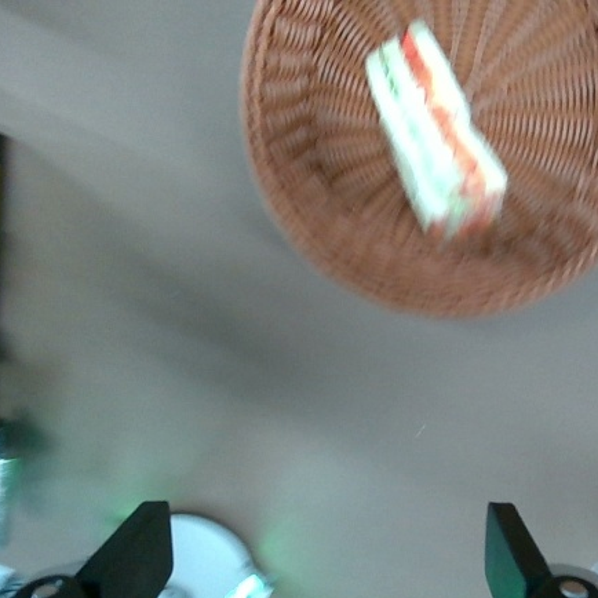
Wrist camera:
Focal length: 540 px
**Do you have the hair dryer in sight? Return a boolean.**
False

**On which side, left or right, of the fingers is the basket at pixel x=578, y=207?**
Right

